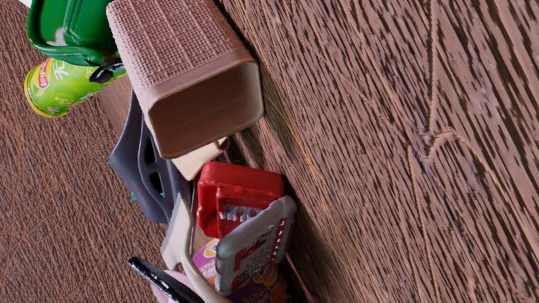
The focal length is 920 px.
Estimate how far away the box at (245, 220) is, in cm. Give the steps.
Edge pixels: (228, 163), (228, 296)
True size ≈ 12.3 cm
Size in the image = 296 − 163 = 133 px
Depth = focal length × true size / size in the image = 920 × 12.3 / 133 = 85.1 cm
